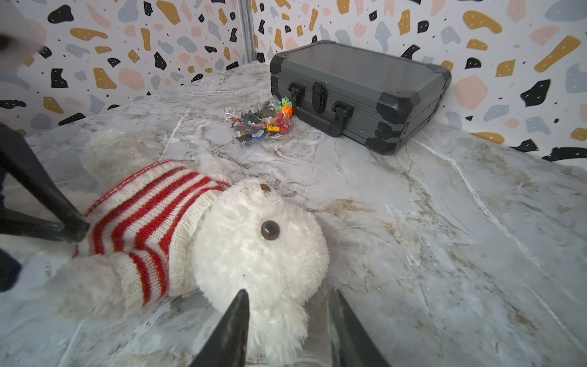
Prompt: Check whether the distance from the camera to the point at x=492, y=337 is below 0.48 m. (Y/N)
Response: Y.

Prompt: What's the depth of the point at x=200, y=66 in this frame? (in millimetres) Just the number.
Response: 701

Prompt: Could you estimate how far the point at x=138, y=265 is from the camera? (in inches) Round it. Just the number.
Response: 6

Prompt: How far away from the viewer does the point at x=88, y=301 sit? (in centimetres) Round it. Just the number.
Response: 13

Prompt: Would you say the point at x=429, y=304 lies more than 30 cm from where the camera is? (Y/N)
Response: N.

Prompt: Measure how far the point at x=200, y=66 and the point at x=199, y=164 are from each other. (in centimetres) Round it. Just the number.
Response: 49

